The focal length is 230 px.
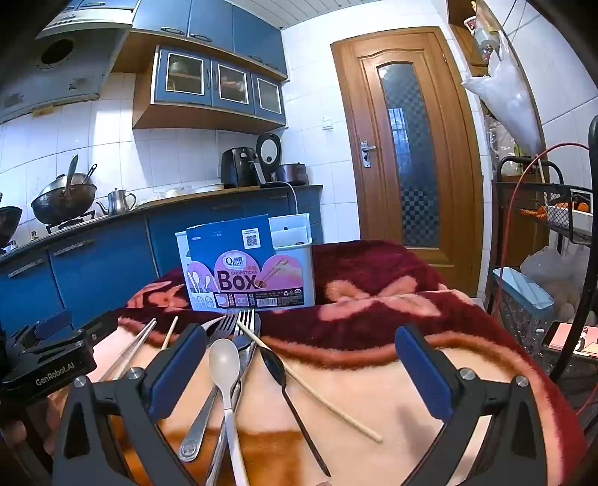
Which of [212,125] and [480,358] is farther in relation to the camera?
[212,125]

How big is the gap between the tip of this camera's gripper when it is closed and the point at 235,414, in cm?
8.7

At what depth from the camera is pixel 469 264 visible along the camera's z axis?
3.909ft

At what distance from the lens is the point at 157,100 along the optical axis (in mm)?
731

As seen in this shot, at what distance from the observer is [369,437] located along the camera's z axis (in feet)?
0.331

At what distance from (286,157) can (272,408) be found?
1798mm

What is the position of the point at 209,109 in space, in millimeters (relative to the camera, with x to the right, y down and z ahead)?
(-505, -836, 1006)

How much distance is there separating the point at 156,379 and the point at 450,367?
109 millimetres

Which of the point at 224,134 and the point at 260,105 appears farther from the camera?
the point at 224,134

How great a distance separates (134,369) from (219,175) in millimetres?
1609

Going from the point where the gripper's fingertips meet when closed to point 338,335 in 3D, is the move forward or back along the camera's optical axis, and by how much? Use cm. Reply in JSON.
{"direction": "forward", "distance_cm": 8.6}

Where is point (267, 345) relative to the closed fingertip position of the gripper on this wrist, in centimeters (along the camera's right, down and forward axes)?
(-3.3, 4.8, 8.4)

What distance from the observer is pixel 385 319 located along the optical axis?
0.226 m

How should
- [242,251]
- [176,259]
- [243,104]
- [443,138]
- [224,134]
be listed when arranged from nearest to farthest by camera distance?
[242,251]
[176,259]
[443,138]
[243,104]
[224,134]

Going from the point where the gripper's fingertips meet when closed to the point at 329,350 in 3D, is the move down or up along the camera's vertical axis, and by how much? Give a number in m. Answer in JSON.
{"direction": "down", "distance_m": 0.046}

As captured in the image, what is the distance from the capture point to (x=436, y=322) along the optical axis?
0.199 metres

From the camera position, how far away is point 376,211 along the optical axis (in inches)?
56.66

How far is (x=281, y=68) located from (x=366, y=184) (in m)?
1.167

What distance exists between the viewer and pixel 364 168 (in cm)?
138.7

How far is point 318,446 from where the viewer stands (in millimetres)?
101

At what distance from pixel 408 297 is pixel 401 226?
1273 millimetres

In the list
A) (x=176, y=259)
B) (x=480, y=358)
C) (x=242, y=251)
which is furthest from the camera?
(x=176, y=259)

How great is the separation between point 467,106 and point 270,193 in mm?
1365

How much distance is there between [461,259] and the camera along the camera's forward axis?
4.001 ft

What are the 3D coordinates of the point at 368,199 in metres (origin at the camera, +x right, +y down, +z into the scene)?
(0.457, -0.398, 1.443)

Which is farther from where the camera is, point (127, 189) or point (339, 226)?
point (339, 226)

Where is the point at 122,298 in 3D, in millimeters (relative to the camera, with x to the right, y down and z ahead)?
(-581, 126, 577)
